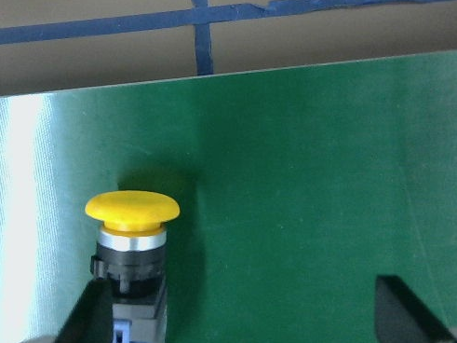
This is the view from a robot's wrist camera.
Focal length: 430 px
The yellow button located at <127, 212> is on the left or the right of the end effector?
Left.
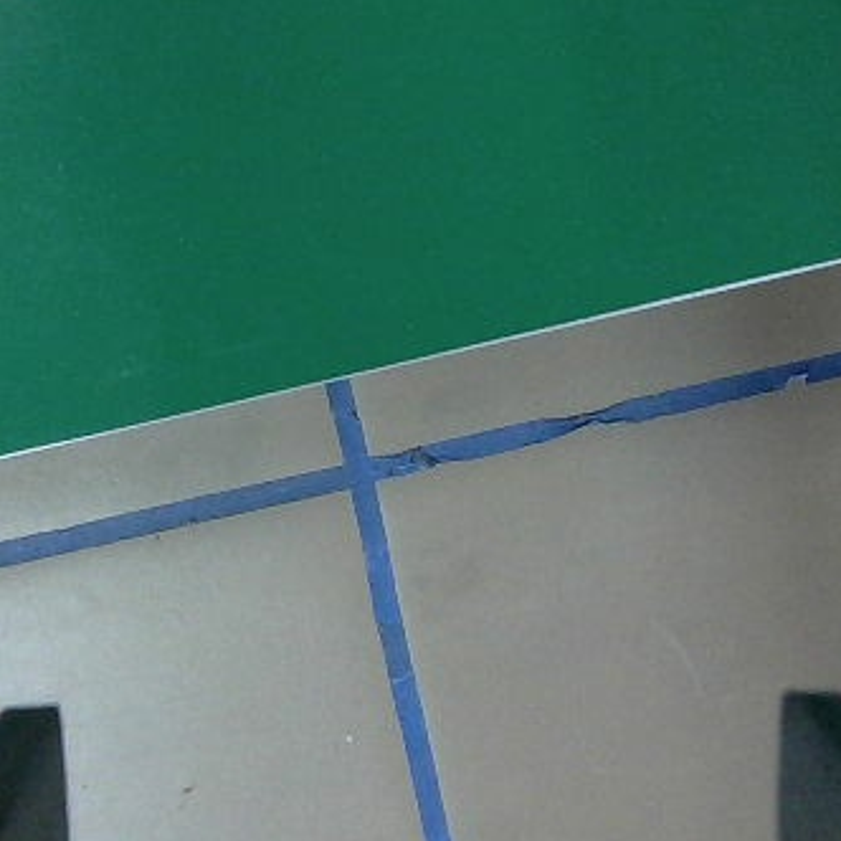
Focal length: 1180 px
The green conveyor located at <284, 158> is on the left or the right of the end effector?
Left.
